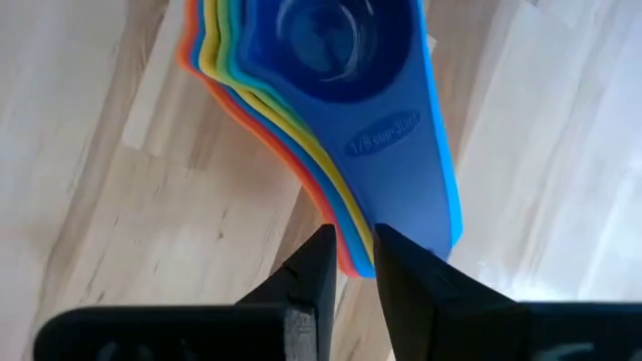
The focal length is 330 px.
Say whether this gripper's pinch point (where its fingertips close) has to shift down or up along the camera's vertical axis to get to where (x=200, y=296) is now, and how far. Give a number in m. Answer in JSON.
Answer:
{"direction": "down", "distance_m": 0.040}

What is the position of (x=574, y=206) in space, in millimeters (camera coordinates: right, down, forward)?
(172, 17, 225)

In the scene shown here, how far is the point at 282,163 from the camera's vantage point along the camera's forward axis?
16.9 centimetres

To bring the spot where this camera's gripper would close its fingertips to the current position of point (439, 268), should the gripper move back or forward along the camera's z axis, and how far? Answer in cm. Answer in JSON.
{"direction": "back", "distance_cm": 3.6}

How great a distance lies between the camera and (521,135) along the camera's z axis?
0.206 meters

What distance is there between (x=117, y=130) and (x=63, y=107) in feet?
0.075

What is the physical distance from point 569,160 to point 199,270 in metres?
0.243

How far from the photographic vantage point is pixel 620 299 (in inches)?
9.71

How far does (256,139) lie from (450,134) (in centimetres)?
11.3

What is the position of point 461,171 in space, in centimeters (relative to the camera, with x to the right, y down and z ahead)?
(8.2, -0.6, 19.8)

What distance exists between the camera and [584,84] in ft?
0.705

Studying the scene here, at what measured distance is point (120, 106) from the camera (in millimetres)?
147

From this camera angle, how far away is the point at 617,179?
0.232m

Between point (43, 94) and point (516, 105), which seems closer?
point (43, 94)

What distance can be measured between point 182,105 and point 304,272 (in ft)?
0.390

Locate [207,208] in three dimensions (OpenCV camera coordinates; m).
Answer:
(-0.060, 0.013, 0.162)

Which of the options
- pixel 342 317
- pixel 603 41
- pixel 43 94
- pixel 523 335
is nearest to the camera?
pixel 523 335

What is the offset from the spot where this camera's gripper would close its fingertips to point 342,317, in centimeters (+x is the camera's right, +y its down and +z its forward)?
(-0.2, 6.0, 7.9)

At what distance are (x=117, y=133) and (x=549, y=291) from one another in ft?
0.929

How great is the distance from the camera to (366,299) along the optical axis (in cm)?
19.1

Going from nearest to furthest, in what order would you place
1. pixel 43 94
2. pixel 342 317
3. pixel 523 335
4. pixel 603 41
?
1. pixel 523 335
2. pixel 43 94
3. pixel 342 317
4. pixel 603 41

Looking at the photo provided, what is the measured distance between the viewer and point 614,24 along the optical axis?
216 millimetres

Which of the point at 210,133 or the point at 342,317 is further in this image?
the point at 342,317

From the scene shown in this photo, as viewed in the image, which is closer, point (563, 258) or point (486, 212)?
point (486, 212)

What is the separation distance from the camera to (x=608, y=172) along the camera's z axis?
229mm

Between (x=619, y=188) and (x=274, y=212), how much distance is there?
0.248m

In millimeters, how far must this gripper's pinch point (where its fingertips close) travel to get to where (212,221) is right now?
87
